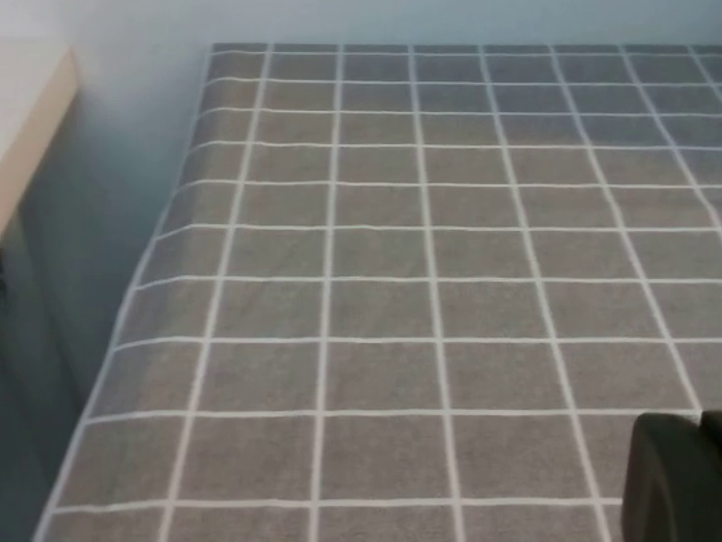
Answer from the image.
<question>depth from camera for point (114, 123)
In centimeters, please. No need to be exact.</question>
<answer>63</answer>
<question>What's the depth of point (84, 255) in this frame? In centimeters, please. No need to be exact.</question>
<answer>72</answer>
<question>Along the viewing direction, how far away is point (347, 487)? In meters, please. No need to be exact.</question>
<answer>0.29</answer>
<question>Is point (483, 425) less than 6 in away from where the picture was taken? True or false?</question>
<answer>false</answer>
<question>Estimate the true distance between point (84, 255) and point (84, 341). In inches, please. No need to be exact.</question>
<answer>4</answer>
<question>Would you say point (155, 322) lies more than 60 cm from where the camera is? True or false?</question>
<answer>false</answer>
